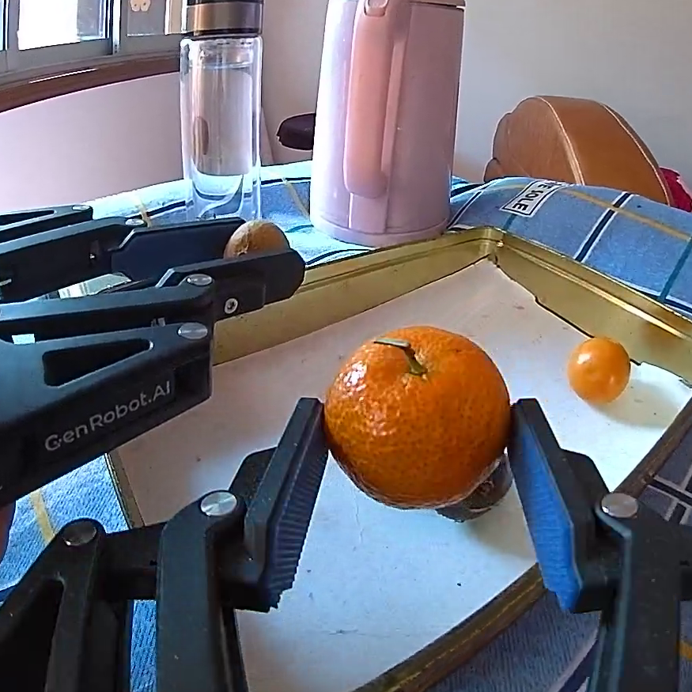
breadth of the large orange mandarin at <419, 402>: 4 cm
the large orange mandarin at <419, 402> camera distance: 10 cm
